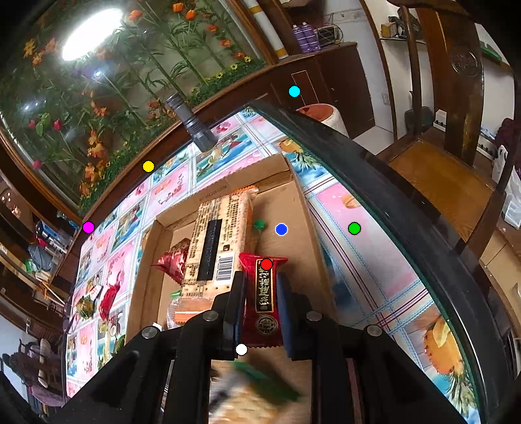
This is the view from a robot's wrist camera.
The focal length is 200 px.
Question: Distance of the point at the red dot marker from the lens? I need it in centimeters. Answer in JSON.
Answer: {"result_cm": 11.8}

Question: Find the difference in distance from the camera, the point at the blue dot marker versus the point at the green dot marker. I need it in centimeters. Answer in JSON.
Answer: {"result_cm": 3.4}

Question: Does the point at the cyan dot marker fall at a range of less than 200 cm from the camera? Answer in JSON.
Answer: {"result": true}

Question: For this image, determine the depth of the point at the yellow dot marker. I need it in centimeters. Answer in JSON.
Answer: {"result_cm": 109.9}

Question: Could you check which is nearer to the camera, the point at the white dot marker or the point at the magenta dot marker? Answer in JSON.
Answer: {"result": "point at the white dot marker"}

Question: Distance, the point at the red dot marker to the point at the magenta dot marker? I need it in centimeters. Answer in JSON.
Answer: {"result_cm": 164.4}

